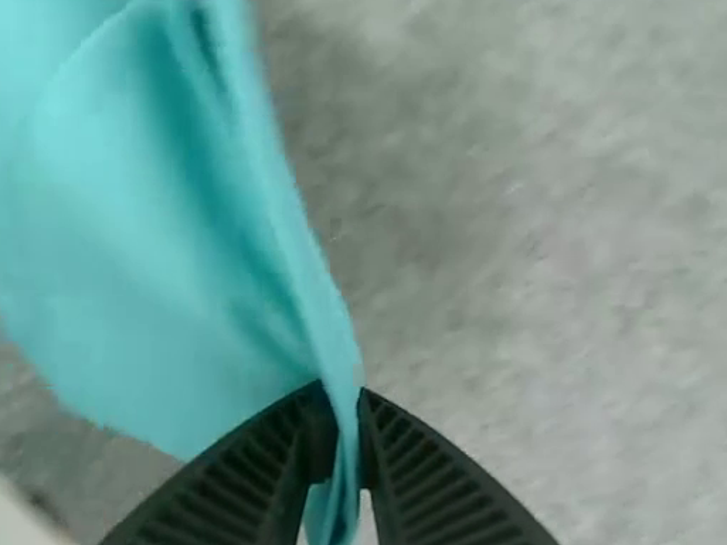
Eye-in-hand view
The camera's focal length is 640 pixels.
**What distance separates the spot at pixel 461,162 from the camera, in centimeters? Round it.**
Roughly 26 centimeters.

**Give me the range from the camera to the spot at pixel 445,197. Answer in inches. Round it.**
Roughly 10 inches.

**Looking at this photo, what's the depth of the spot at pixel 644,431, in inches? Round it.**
Roughly 13 inches.

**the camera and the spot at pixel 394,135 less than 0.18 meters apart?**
Nope.

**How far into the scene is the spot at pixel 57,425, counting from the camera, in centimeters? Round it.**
Roughly 21 centimeters.

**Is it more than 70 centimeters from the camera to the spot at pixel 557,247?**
Nope.

